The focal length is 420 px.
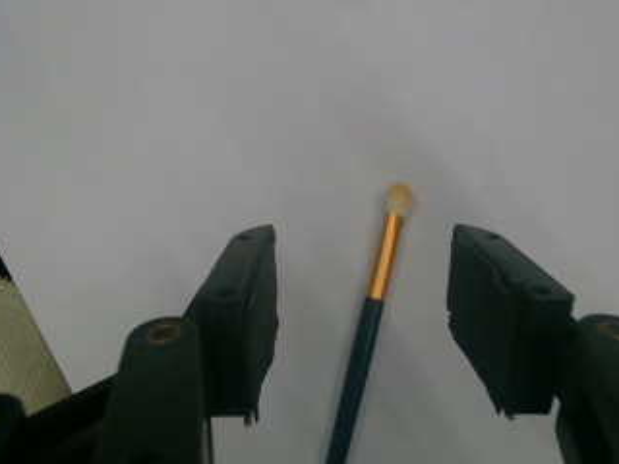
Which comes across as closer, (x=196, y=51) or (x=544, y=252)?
(x=544, y=252)

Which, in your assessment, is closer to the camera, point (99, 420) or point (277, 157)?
point (99, 420)

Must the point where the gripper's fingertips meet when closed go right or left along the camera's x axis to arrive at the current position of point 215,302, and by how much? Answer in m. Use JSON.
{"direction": "left", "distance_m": 0.029}

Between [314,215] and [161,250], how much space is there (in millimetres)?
62

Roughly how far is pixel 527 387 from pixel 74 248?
16.3cm

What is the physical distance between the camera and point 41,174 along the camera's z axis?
0.575ft

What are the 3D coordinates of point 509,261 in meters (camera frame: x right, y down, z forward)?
(0.039, 0.006, 0.081)

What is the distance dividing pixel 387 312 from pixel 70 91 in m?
0.16

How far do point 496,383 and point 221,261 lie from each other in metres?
0.06

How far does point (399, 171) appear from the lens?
17.6 centimetres

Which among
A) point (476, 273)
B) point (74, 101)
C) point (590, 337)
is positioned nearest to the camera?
point (590, 337)

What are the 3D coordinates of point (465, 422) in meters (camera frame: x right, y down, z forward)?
(0.058, 0.070, 0.152)

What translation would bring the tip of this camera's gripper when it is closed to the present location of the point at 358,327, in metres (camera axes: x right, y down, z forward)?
(0.005, 0.030, 0.046)

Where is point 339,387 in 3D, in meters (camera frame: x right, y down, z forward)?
(0.011, 0.058, 0.156)

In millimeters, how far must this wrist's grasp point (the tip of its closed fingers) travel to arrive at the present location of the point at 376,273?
52

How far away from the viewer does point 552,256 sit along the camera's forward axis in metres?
0.17

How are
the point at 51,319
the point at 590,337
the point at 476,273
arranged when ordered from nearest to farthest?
the point at 590,337, the point at 476,273, the point at 51,319

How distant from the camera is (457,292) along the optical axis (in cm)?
9.5

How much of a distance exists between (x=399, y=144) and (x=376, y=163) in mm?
14

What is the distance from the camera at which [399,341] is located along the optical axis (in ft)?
0.52

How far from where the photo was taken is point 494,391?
0.253ft

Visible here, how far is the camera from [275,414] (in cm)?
15.4

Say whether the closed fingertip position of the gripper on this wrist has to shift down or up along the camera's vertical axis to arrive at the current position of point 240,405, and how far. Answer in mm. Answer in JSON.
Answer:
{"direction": "down", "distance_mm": 24}

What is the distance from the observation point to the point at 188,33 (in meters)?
0.19

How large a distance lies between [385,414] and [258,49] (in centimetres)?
16.2

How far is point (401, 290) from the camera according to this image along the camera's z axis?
16.4 centimetres
